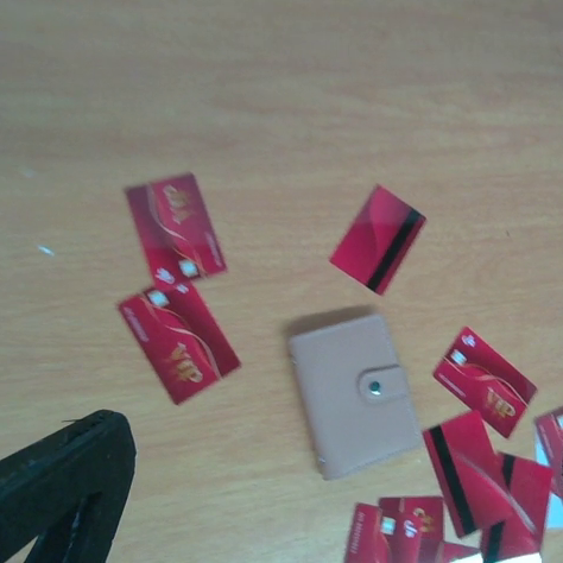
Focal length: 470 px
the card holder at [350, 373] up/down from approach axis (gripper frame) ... 14.5 centimetres down
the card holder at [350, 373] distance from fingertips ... 25.3 centimetres
